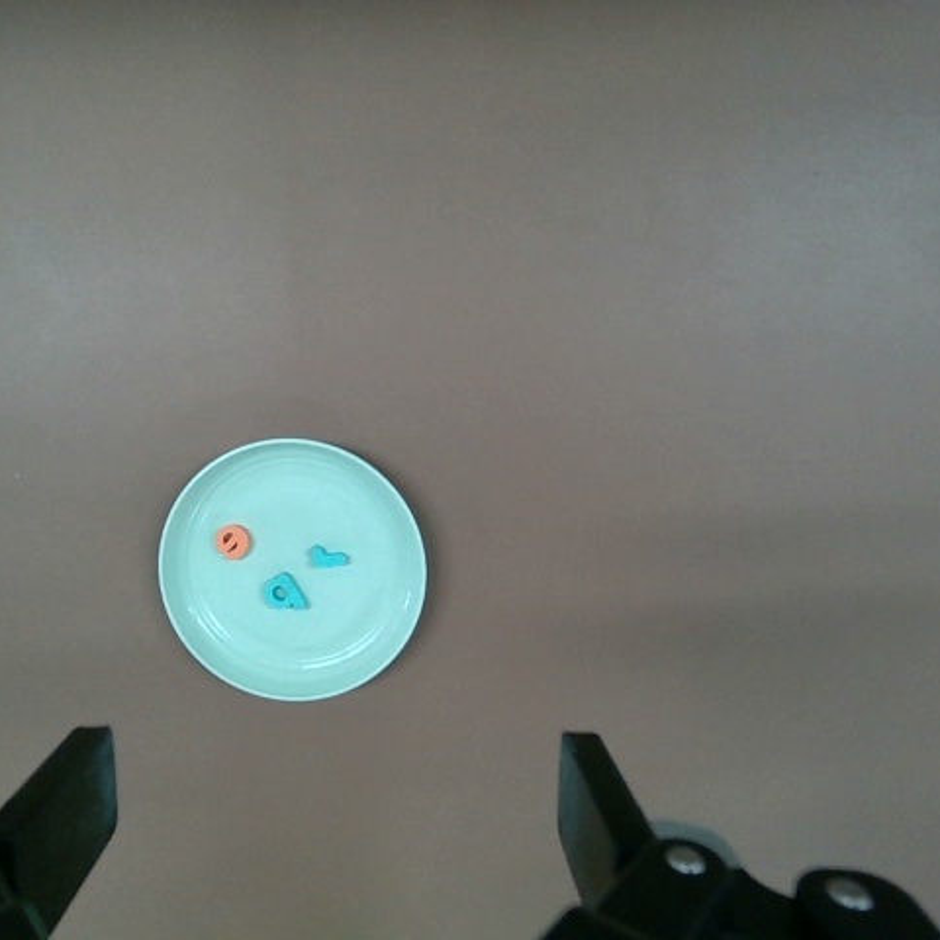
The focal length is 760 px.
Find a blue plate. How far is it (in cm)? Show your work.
Location: (296, 621)
Opposite edges: (198, 475), (386, 663)
Span in the image = sqrt((386 - 198)^2 + (663 - 475)^2) = 266 px
Real span ≈ 19.8 cm
Depth = focal length * real span / span in the image = 760 * 19.8 / 266 = 56.6 cm
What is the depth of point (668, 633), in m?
0.579
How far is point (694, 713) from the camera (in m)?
0.587
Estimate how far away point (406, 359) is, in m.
0.562
